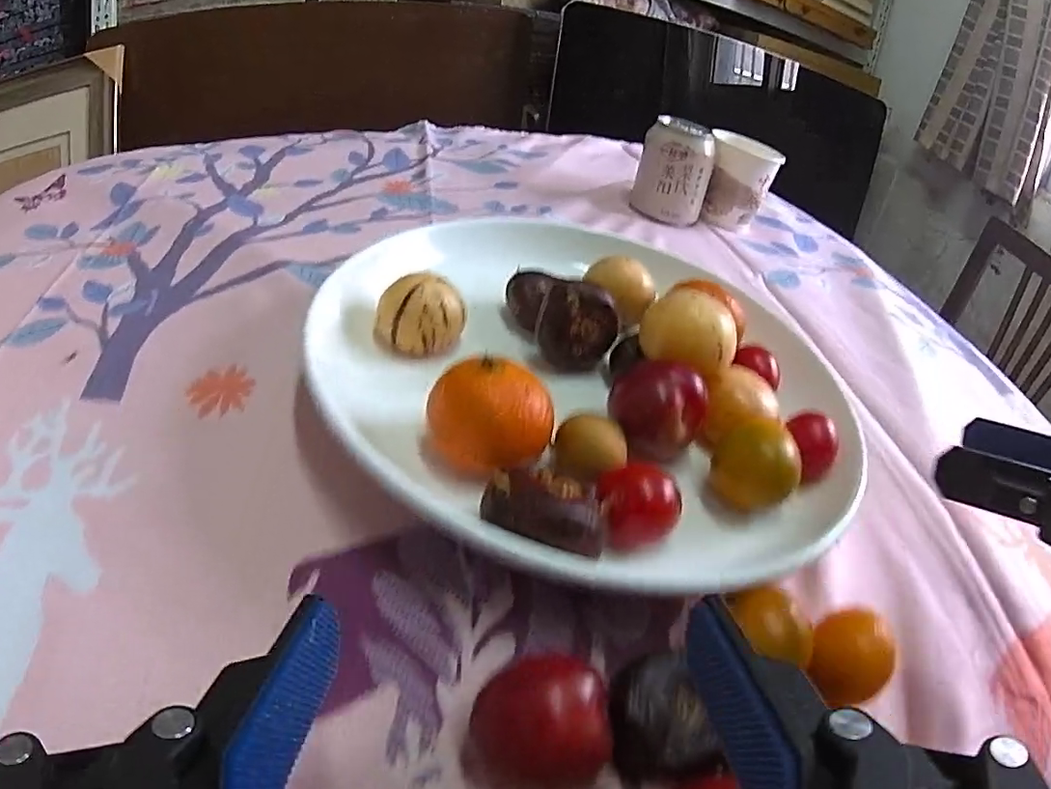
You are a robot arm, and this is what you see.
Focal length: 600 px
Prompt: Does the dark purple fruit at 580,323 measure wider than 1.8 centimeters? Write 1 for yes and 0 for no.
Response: 1

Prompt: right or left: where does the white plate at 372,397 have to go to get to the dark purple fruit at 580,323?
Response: right

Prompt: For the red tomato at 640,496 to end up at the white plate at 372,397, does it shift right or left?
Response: left

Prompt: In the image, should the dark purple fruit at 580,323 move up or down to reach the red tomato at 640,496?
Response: down

